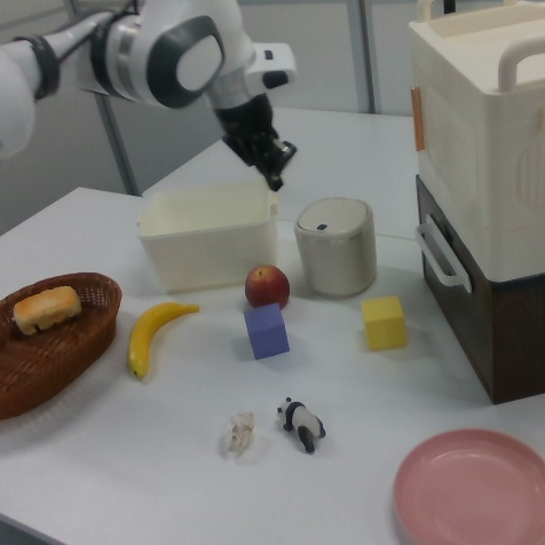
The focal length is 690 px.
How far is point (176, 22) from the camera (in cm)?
76.3
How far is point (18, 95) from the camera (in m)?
0.62
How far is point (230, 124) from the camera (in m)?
0.92
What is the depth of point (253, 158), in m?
1.00
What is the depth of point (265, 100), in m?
0.92
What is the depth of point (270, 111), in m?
0.94
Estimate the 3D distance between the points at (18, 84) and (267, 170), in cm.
42.4
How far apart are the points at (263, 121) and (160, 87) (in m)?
0.19
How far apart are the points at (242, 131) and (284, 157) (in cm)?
6.7
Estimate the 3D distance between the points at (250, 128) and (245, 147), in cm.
6.0
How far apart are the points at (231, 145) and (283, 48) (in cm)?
17.8
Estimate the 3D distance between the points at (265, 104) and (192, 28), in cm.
17.1
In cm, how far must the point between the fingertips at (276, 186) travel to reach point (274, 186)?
1.6
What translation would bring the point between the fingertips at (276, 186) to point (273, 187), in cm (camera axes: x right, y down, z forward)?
-0.4, 0.4, -1.6
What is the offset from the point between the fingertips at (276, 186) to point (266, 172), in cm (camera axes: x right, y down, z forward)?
-1.1, -1.5, -4.2
